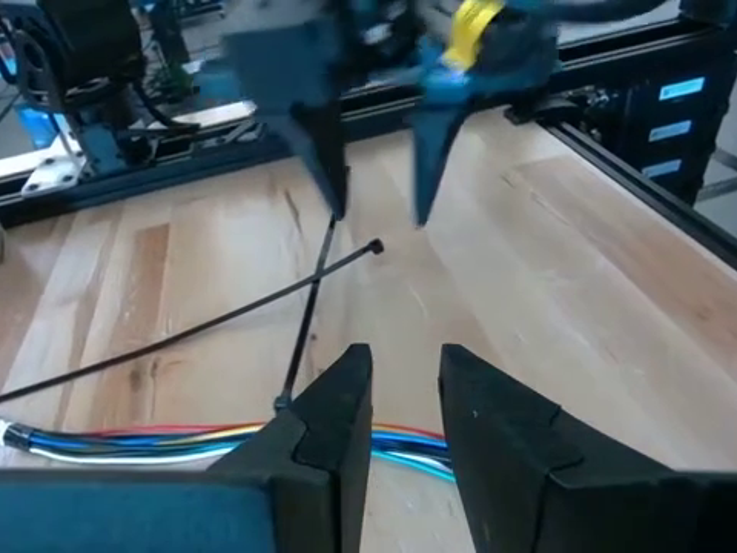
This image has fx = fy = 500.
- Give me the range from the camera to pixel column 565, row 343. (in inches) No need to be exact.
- about 10 in
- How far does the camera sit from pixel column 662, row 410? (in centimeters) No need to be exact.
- about 21 cm
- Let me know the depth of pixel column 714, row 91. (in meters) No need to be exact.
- about 0.50 m
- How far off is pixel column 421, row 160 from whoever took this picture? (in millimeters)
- about 257 mm
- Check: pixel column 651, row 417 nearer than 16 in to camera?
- yep
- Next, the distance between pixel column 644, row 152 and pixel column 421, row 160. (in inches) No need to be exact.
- about 15 in
